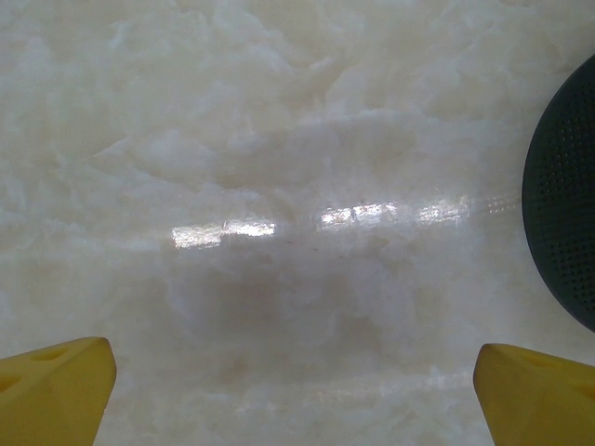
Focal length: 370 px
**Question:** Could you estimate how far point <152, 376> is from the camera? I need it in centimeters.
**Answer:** 22.0

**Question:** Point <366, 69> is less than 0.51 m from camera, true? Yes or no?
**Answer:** Yes.

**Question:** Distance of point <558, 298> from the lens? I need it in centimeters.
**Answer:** 21.4

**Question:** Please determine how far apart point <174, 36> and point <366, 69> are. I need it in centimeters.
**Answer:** 11.2

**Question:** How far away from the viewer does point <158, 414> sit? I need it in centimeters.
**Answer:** 22.1

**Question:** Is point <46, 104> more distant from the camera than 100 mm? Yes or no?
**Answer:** Yes.

